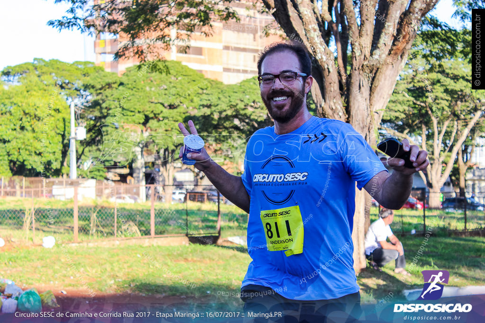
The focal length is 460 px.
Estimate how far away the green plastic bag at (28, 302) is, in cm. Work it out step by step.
Edges: (17, 301), (41, 301)
Actual size ≈ 28.7 cm
Apparent size = 41 − 17 = 24 px
Distance = focal length × actual size / apparent size = 460 × 28.7 / 24 = 550.1 cm
